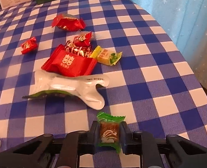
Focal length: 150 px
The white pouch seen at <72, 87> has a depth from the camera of 18.4cm.
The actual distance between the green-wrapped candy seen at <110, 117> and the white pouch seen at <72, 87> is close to 6.9cm.
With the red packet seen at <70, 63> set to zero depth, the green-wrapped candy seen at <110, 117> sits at -7.0cm.
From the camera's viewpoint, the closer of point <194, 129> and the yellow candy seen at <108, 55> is point <194, 129>.
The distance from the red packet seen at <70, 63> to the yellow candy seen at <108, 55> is 5.9cm.
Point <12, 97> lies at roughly 20.7cm from the camera.
